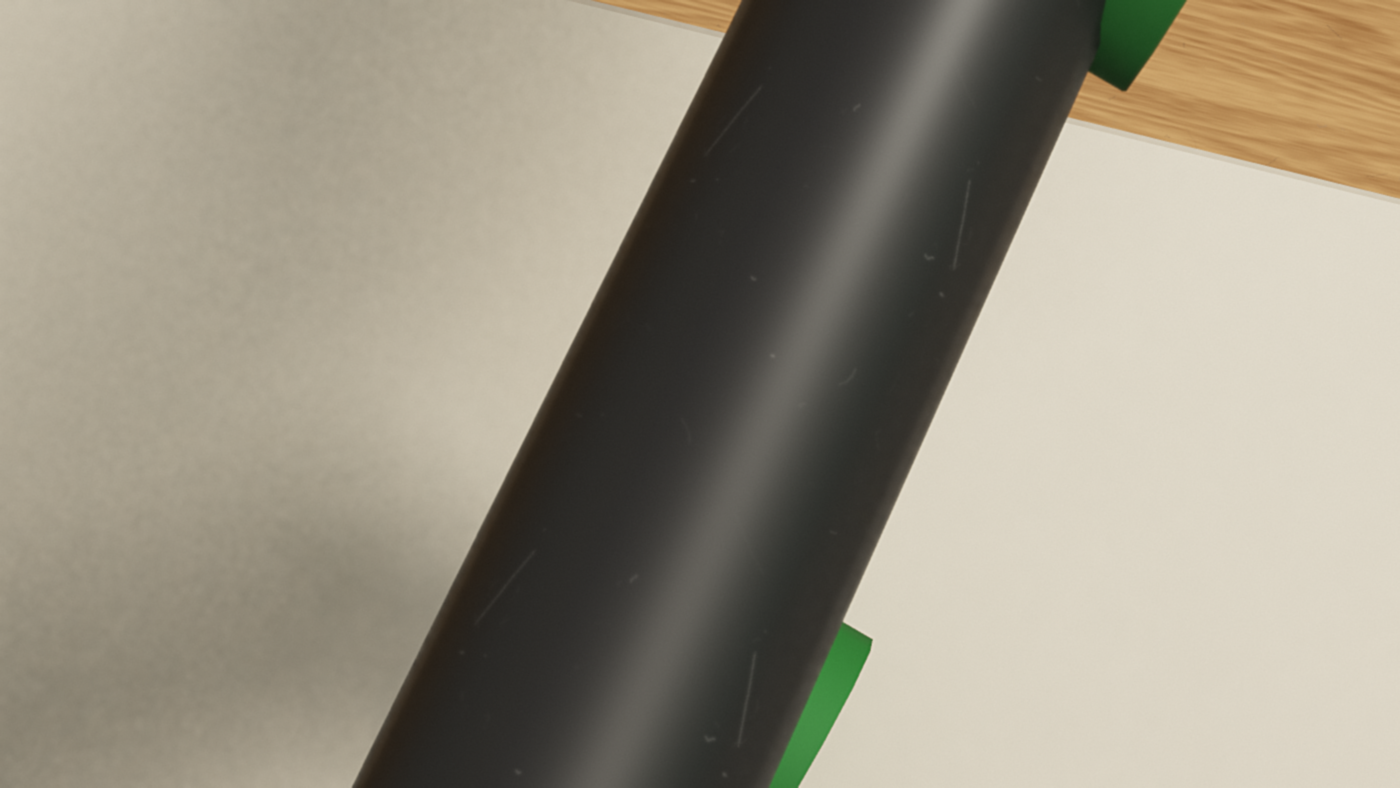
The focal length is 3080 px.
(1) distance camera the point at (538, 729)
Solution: The camera is 13.6 in from the point at (538, 729).
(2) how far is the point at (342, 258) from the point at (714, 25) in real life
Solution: ~31.2 in
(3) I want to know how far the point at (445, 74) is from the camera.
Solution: About 31.5 in.
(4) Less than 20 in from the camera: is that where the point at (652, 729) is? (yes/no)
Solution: Yes.
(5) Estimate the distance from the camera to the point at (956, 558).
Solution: The point at (956, 558) sits about 31.1 in away.
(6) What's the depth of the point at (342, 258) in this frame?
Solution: 31.3 in from the camera.
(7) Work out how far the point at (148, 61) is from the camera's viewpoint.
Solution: Around 31.4 in.
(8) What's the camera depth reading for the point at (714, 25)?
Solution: The depth is 61.7 in.
